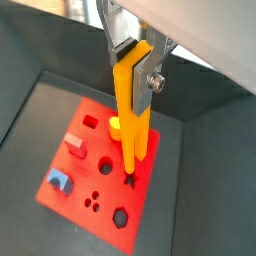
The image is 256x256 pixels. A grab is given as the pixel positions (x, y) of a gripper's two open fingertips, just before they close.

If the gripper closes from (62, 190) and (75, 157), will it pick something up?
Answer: No

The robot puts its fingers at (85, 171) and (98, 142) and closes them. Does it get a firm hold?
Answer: No

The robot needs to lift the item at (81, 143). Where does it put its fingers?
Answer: [[71, 162], [80, 133]]

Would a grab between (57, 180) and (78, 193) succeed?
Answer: No

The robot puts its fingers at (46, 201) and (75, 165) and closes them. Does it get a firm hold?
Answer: Yes

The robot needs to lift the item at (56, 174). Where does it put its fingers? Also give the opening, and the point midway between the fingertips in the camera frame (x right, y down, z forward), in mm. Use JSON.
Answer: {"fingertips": [[57, 194], [67, 171]], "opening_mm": 41, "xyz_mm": [-138, 90, 340]}

